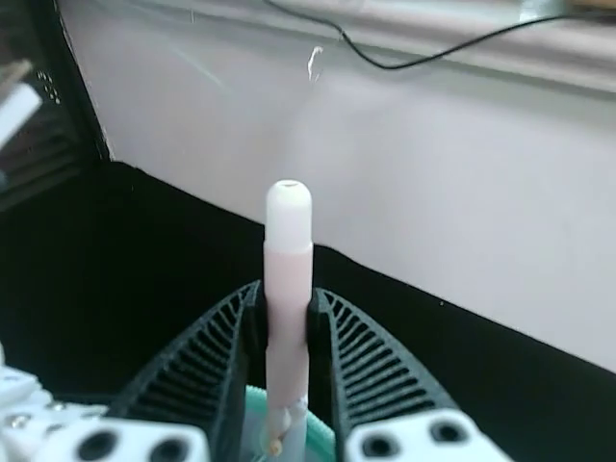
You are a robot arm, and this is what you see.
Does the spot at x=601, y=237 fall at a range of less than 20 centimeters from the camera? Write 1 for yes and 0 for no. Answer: 0
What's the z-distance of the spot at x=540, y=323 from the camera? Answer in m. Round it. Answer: The depth is 0.42 meters.
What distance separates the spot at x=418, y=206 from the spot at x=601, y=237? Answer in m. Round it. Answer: Straight line: 0.16 meters.
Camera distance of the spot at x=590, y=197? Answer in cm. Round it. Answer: Looks like 34 centimeters.
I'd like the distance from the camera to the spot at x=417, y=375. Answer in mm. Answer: Roughly 93 millimeters.
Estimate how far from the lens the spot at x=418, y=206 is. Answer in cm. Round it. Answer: Its depth is about 44 centimeters.
